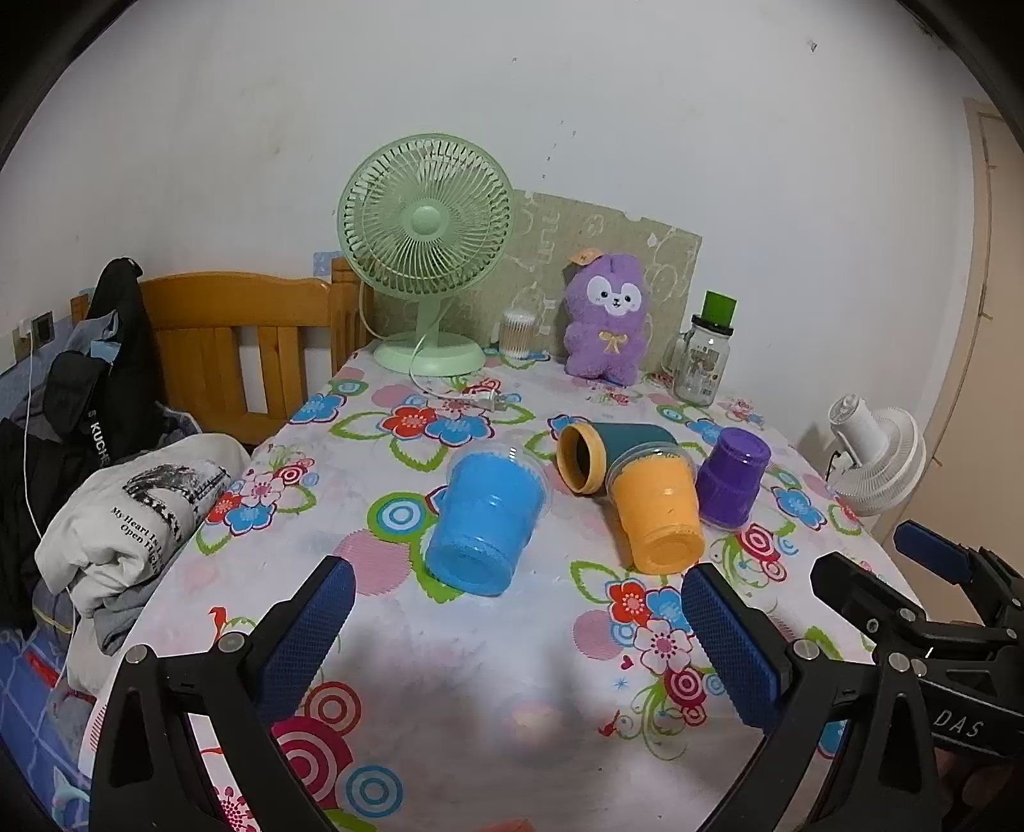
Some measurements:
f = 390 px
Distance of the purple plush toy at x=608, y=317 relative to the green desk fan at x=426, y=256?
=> Approximately 29.4 centimetres
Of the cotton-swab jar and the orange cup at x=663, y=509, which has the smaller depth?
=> The orange cup
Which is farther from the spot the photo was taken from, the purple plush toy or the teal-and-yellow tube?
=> The purple plush toy
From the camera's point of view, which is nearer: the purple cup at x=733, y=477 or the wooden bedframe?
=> The purple cup
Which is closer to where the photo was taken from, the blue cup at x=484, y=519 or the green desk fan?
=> The blue cup
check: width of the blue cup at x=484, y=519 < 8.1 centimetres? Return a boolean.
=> True
